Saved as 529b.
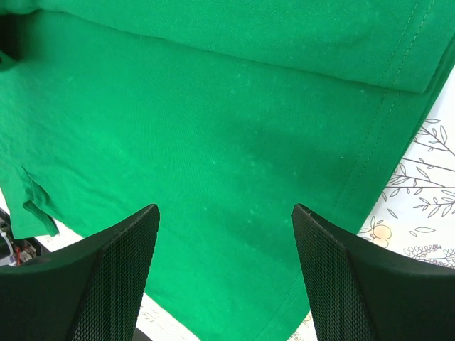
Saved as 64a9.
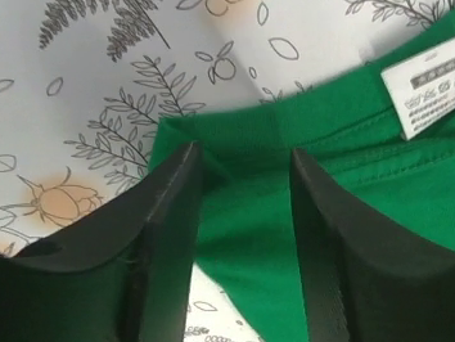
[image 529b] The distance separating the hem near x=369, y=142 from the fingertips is 91 millimetres.
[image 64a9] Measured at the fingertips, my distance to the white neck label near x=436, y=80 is 64 millimetres.
